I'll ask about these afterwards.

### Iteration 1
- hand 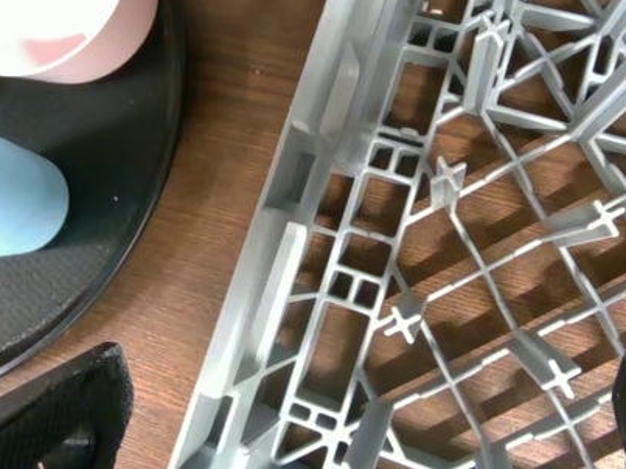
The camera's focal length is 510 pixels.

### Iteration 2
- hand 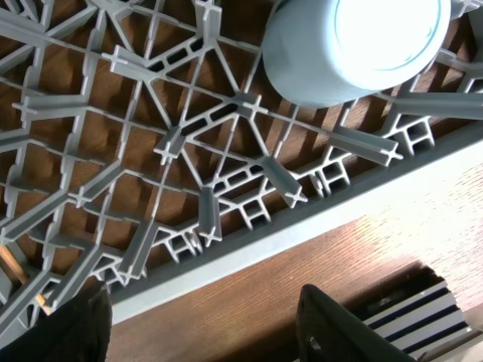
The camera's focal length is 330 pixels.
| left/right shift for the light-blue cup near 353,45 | Right by 2.6in |
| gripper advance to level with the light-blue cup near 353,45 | 3.1in |
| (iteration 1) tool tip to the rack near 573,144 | 7.7in |
